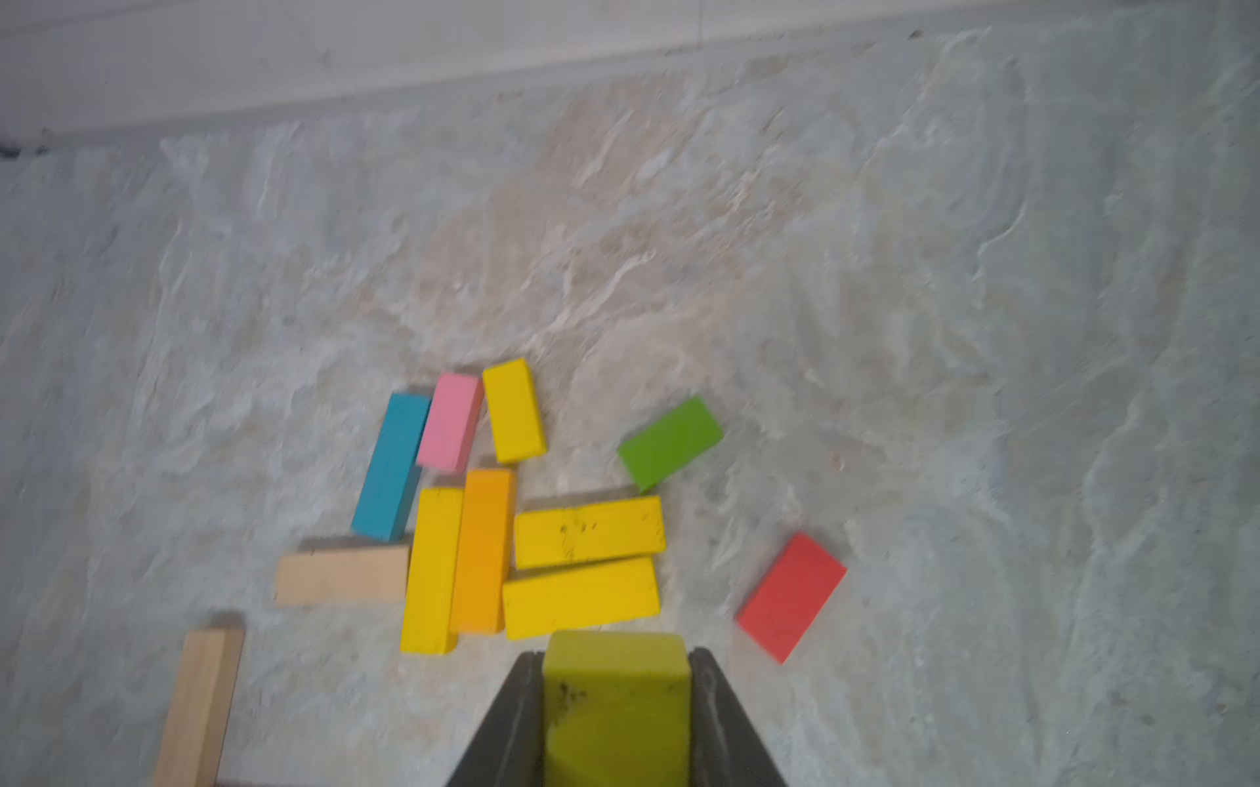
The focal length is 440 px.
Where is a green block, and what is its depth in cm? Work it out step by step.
Position in the image: (658, 452)
Edges: (628, 471), (711, 415)
Apparent span = √((711 − 628)² + (471 − 415)²) = 100 px
Physical span ≈ 6.1 cm
Distance = focal length × physical span ÷ apparent span = 440 × 6.1 ÷ 100 = 26.8 cm
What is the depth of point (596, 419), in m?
0.30
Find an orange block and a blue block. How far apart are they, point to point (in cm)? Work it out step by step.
Orange block: at (492, 484), depth ≈ 28.3 cm
Blue block: at (391, 479), depth ≈ 29.4 cm
Gap in the image plane ≈ 7.0 cm
Depth gap = 29.4 − 28.3 = 1.1 cm
Total distance = √(gap in the image plane² + depth gap²) = √(7.0² + 1.1²) = 7.1 cm
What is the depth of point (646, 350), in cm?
30.6
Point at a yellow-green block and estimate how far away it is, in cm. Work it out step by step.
Position in the image: (614, 676)
Edges: (544, 708), (690, 708)
Apparent span = 690 − 544 = 146 px
Physical span ≈ 2.6 cm
Distance = focal length × physical span ÷ apparent span = 440 × 2.6 ÷ 146 = 7.8 cm
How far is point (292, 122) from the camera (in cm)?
38.0
